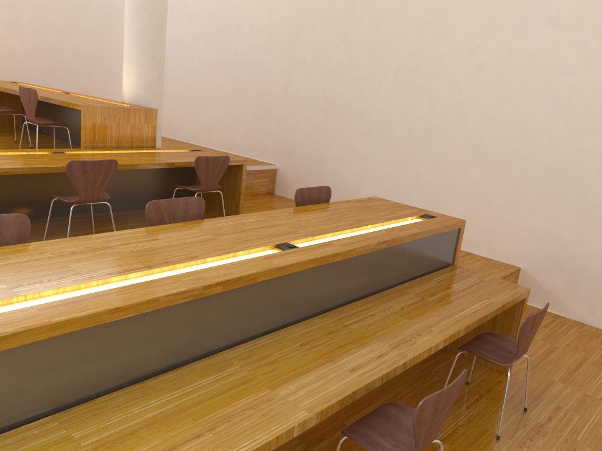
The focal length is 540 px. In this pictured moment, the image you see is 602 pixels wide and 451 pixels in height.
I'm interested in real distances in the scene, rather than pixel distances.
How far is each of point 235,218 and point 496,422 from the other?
185 cm

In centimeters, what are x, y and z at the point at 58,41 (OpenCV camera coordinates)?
(-358, -272, 798)

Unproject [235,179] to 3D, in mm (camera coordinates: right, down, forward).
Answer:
(-655, -456, 5398)

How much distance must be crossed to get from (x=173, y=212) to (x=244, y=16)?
468cm

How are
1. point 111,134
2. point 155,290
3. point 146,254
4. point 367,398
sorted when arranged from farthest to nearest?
point 111,134
point 367,398
point 146,254
point 155,290

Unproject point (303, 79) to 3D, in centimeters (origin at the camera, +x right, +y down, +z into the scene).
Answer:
(2, -171, 634)

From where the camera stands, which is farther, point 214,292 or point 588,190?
point 588,190

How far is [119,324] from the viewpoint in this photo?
1.80 metres

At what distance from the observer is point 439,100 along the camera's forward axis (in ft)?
17.2

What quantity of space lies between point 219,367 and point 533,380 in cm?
238

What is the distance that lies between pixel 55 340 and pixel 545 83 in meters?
4.37

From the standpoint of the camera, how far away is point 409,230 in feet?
10.6

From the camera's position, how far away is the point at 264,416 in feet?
5.91

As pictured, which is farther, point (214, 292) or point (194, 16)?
point (194, 16)

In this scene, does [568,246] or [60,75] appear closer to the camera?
[568,246]

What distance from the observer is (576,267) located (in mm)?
4599

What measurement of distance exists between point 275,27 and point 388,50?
1.67 metres

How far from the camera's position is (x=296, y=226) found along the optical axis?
302 centimetres

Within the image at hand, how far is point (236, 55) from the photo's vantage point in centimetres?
703

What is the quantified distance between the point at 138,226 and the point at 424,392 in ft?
9.43

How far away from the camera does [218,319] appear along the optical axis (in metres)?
2.15

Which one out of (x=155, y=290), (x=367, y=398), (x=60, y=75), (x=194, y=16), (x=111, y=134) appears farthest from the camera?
(x=60, y=75)

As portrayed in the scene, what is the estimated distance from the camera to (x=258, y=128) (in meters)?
6.92
